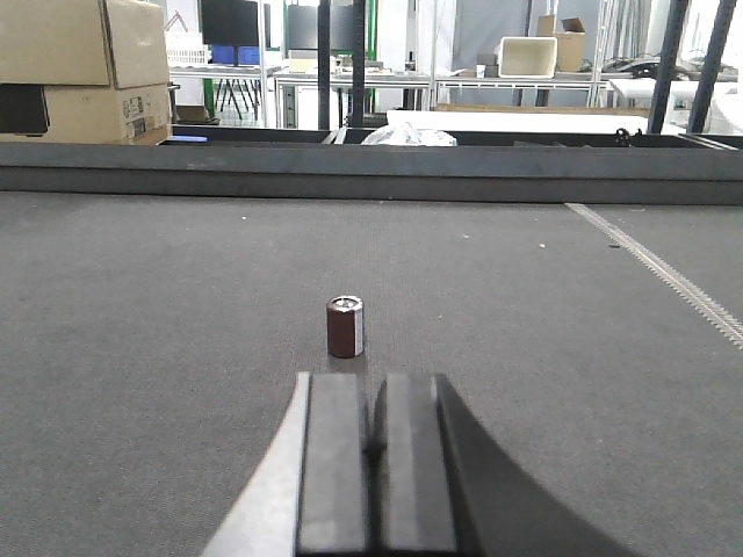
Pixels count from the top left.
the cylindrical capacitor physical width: 2.7cm.
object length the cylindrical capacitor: 4.8cm.
